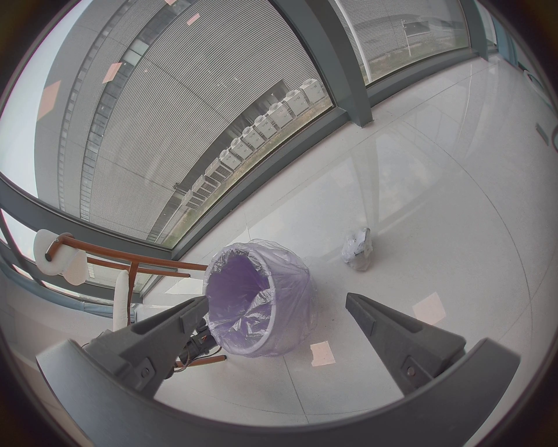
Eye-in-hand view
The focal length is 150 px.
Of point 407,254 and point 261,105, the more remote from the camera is point 261,105.
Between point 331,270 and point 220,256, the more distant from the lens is point 331,270.
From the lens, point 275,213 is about 59.8 cm away.
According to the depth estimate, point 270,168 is 63.5 cm from the camera.
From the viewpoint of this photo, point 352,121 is 50.4 cm away.
